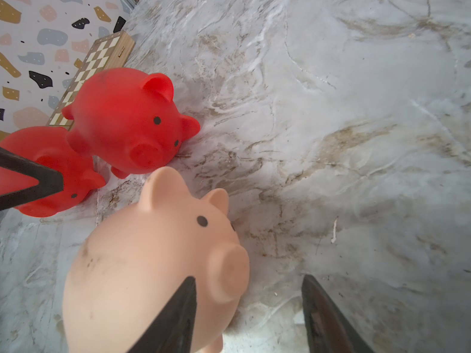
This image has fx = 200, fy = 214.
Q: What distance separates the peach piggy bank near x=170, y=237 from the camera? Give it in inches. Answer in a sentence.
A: The peach piggy bank is at a depth of 4.3 inches.
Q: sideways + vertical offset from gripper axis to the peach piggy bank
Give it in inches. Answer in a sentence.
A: The in-plane displacement between the gripper axis and the peach piggy bank amounts to 1.7 inches left and 0.4 inches up.
